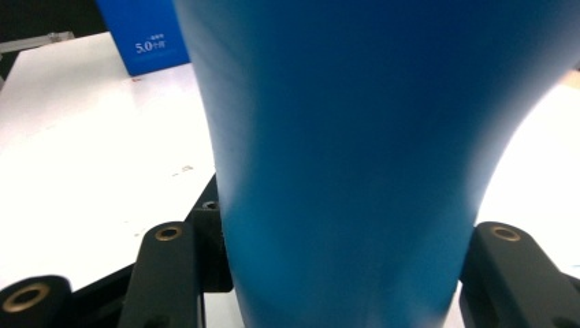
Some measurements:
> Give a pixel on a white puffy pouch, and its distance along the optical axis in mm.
This image doesn't seem to have a white puffy pouch in it.
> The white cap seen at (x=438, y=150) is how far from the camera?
The camera can't see the white cap from here.
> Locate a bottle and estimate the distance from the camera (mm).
(x=354, y=157), 44 mm
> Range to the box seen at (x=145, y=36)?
334 mm
